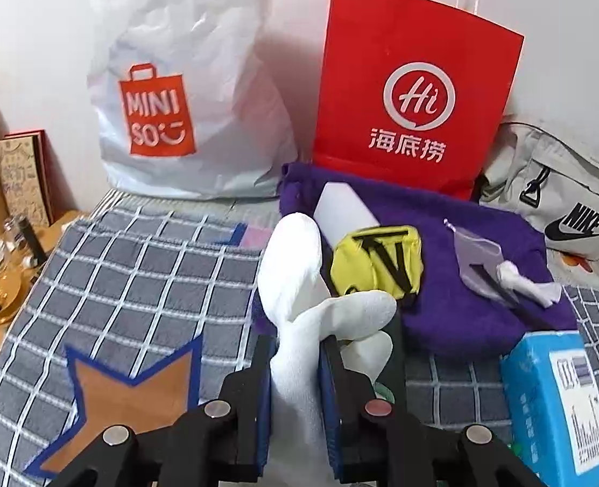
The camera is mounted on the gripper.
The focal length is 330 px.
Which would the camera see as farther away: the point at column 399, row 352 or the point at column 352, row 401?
The point at column 399, row 352.
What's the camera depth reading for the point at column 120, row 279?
0.298 m.
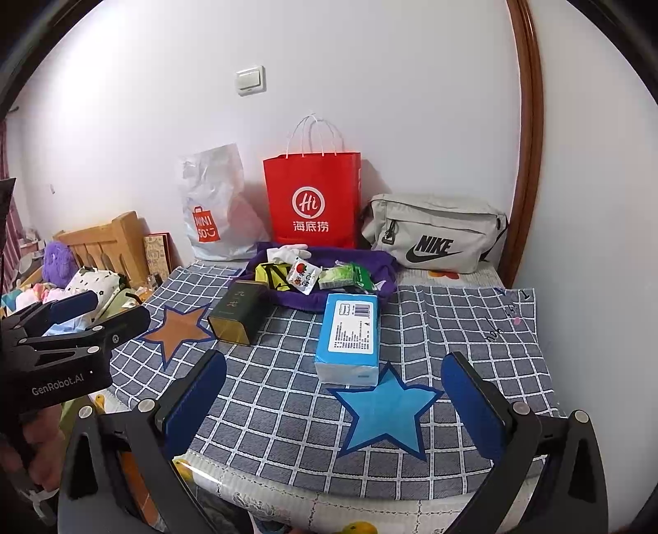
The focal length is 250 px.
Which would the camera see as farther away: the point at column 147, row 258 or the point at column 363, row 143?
The point at column 147, row 258.
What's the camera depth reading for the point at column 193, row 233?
0.646 m.
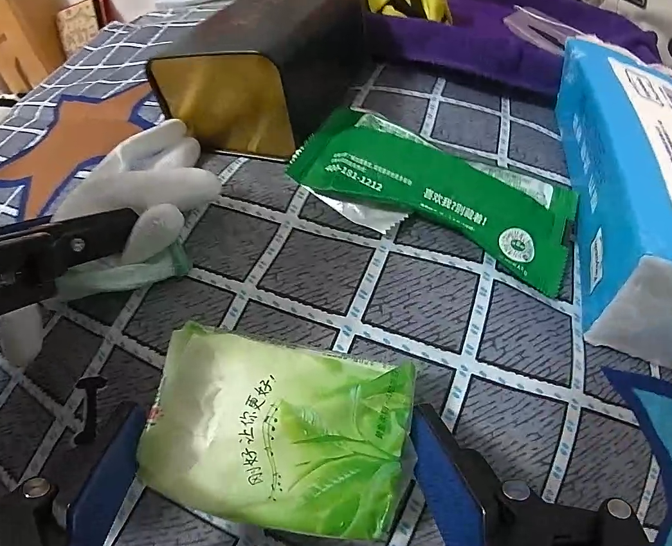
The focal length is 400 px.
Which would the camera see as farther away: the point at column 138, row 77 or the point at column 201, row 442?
The point at column 138, row 77.
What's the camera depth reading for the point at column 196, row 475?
0.090 m.
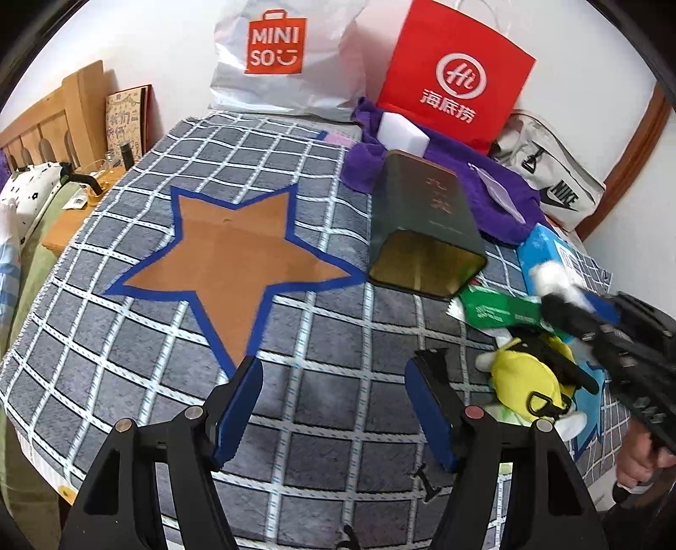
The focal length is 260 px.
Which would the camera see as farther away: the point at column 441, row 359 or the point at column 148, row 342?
The point at column 441, row 359.
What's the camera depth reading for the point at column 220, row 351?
0.147 m.
